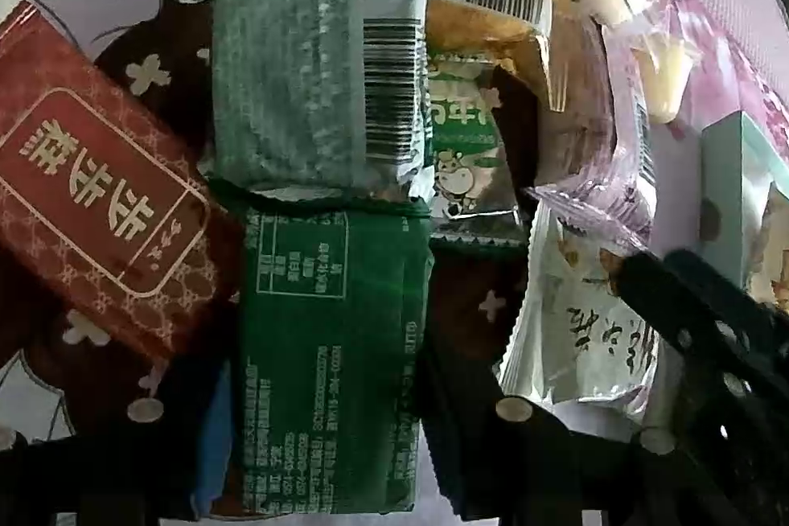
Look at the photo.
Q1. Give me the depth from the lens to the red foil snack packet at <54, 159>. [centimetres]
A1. approx. 11.8 cm

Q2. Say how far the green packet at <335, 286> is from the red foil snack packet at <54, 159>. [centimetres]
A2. approx. 8.1 cm

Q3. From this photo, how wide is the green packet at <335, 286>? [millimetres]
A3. approx. 36 mm

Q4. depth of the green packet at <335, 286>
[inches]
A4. approx. 3.9 in

